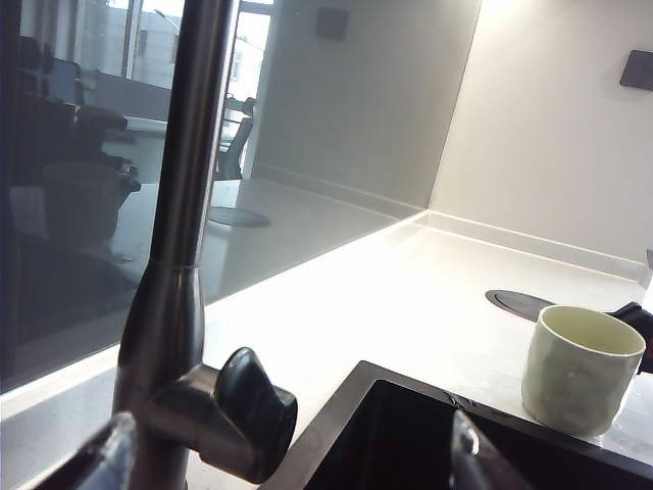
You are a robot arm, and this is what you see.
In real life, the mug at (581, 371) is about 0.123 m long.
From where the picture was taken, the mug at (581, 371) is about 0.412 m away.
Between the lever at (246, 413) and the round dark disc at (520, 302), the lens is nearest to the lever.
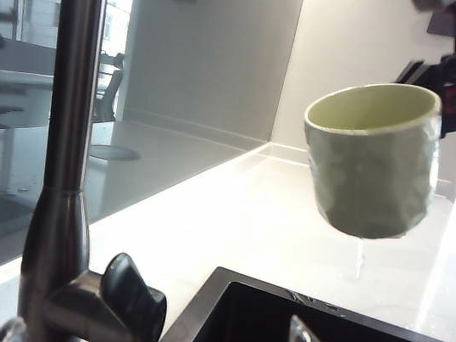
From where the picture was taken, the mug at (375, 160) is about 0.264 m away.
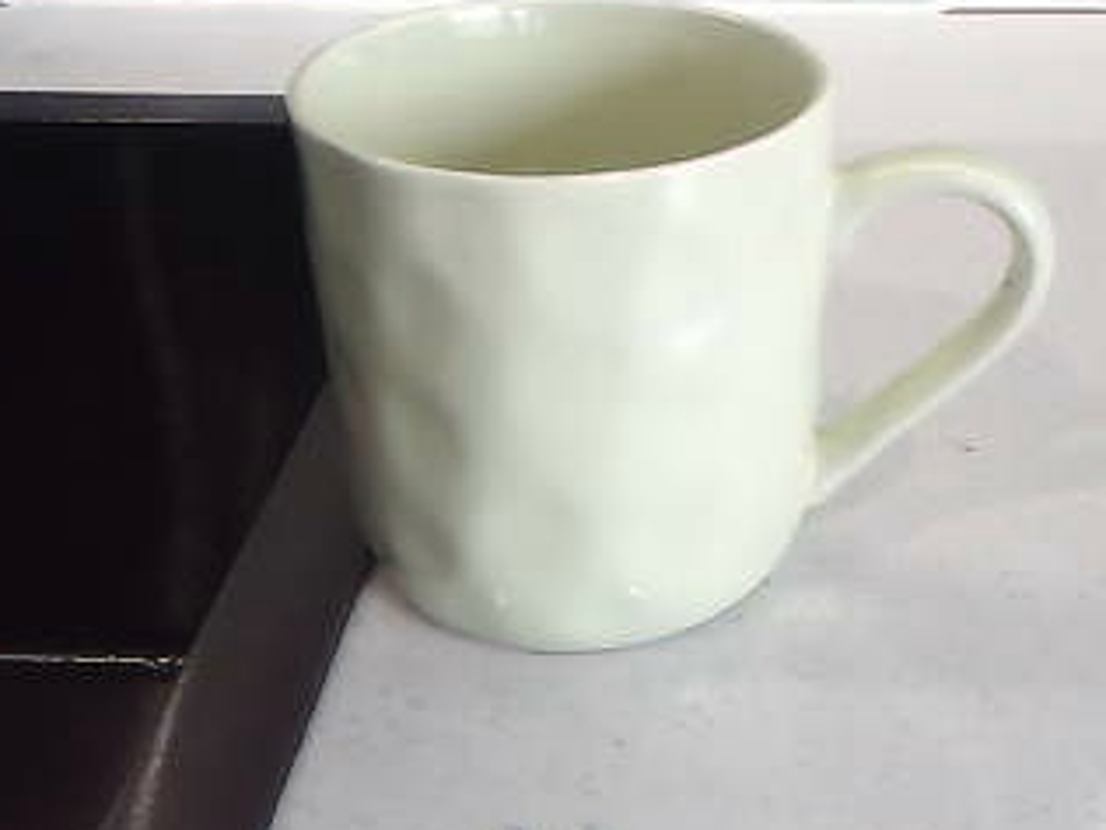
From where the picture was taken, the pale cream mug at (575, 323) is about 0.244 m away.
